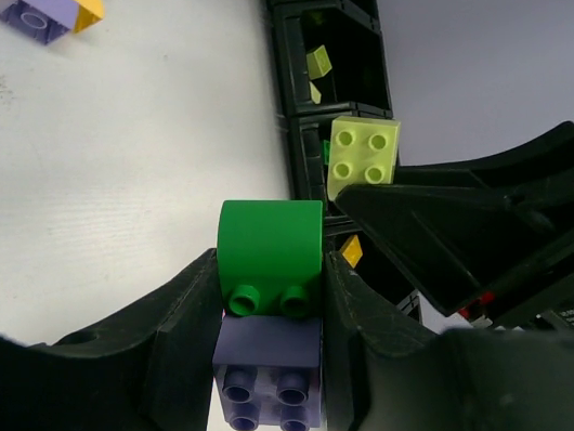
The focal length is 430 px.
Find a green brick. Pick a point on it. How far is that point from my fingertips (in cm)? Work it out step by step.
Where the fingertips would meet: at (269, 259), depth ≈ 14.9 cm
Green brick: at (269, 239), depth ≈ 12.3 cm
Forward = object depth - fingertip depth = 12.3 - 14.9 = -2.6 cm
Right of the fingertips ≈ 0.1 cm
Down from the fingertips ≈ -0.9 cm
Total distance = sqrt(forward^2 + right^2 + down^2) = sqrt((-2.6)^2 + 0.1^2 + (-0.9)^2) = 2.8 cm
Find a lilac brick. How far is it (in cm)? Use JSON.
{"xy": [265, 361], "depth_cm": 11.7}
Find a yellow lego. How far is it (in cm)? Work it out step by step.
Position in the image: (362, 142)
Edge pixels: (330, 157), (395, 162)
Apparent size = sqrt((395 - 330)^2 + (162 - 157)^2) = 65 px
True size ≈ 3.1 cm
Distance = focal length * true size / apparent size = 430 * 3.1 / 65 = 20.5 cm
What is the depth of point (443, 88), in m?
0.73
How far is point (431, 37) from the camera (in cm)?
73.4
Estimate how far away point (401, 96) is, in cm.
77.2
